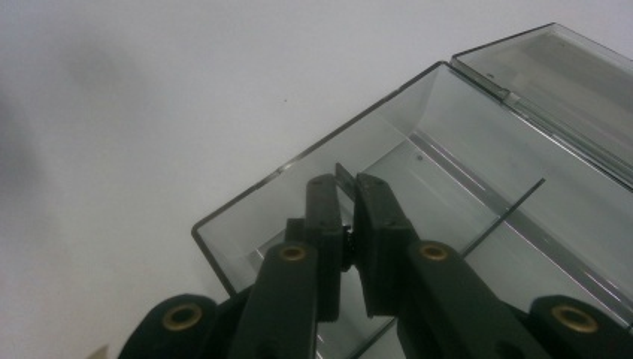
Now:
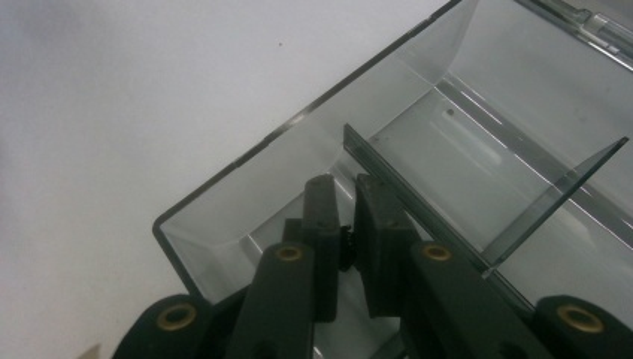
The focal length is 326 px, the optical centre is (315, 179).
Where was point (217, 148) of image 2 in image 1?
[231, 180]
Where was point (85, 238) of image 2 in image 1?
[115, 250]
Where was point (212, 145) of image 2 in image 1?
[228, 177]
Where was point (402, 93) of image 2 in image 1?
[381, 141]
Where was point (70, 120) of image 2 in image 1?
[107, 152]
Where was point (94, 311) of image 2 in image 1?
[120, 312]
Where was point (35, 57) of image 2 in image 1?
[80, 101]
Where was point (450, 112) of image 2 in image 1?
[419, 158]
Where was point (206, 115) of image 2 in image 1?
[223, 153]
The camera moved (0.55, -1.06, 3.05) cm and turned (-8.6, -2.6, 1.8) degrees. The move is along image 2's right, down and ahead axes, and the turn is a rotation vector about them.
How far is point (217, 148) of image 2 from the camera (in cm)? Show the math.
In image 1: (231, 180)
Lens distortion: small
With the camera's turn undone = (231, 180) rotated by (8.6, 2.6, -1.8) degrees = (245, 133)
Disparity in x = 245 - 217 = 28 px
Pixels from centre = 245 - 315 = -70 px
Depth = (focal length * move right - pixels from centre * move ahead) / disparity = (326 * 0.55 - (-70) * 3.05) / 28 = (179.3 - (-213.5)) / 28 = 392.8 / 28 = 14.0 cm
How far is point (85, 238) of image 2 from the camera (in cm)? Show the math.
In image 1: (115, 250)
Lens distortion: small
With the camera's turn undone = (115, 250) rotated by (8.6, 2.6, -1.8) degrees = (140, 205)
Disparity in x = 140 - 85 = 55 px
Pixels from centre = 140 - 315 = -175 px
Depth = (focal length * move right - pixels from centre * move ahead) / disparity = (326 * 0.55 - (-175) * 3.05) / 55 = (179.3 - (-533.75)) / 55 = 713.05 / 55 = 13.0 cm
